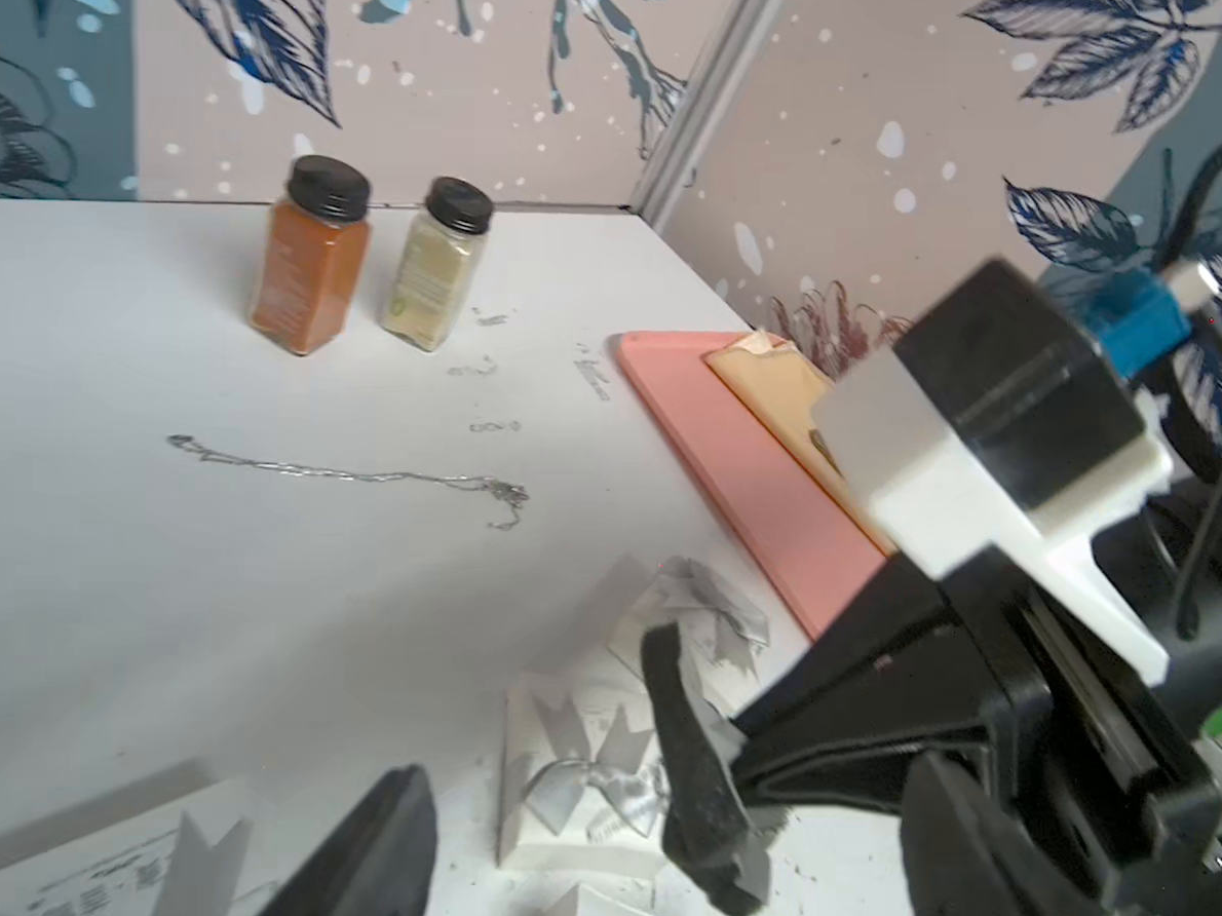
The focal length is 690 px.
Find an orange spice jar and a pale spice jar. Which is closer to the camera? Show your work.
Orange spice jar: at (318, 230), depth ≈ 38.5 cm
Pale spice jar: at (449, 230), depth ≈ 44.3 cm
Depths: 38.5 < 44.3
Closer to the camera: orange spice jar
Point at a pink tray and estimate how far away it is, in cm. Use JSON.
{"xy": [785, 534], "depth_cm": 54.9}
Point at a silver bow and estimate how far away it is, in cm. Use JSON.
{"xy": [634, 791], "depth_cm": 31.5}
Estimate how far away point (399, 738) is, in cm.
30.5
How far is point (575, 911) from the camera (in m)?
0.270
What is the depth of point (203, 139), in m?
0.496
